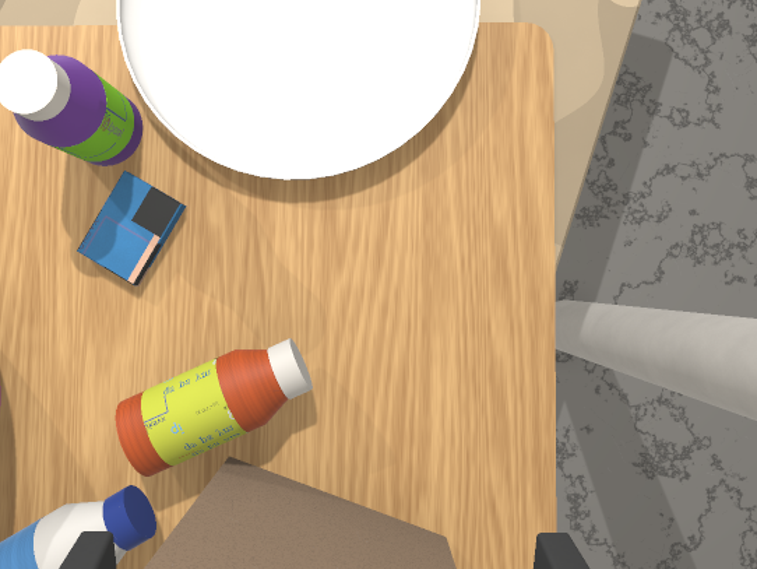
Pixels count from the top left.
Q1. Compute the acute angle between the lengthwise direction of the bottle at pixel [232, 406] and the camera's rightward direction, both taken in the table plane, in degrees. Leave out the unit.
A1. 25

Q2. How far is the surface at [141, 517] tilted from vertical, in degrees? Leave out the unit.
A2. 0

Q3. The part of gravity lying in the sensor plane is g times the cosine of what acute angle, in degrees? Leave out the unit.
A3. 89

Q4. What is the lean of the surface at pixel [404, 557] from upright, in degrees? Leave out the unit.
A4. 0

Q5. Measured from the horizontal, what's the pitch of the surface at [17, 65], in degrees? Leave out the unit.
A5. 0

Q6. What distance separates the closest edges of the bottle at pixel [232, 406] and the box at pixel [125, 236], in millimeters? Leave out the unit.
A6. 58

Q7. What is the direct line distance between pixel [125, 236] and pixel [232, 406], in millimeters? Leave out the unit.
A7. 118

